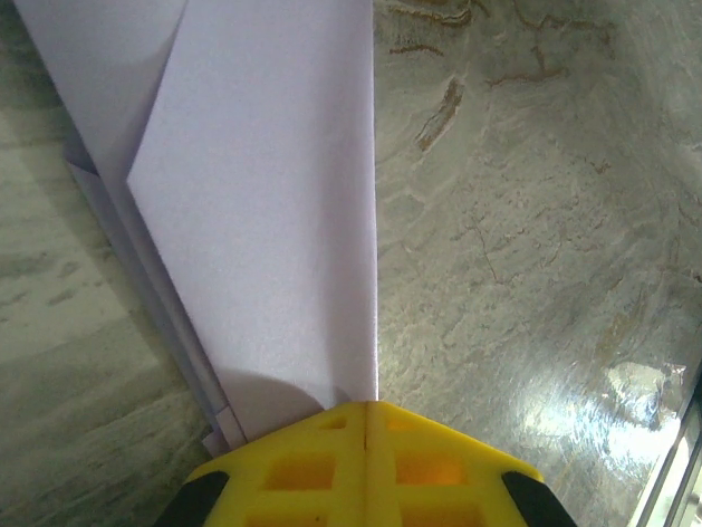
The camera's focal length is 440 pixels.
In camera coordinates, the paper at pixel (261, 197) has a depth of 75 millimetres.
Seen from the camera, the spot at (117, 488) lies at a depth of 68 millimetres.
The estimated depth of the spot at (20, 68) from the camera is 59 millimetres.
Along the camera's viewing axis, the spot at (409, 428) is 78 millimetres out.
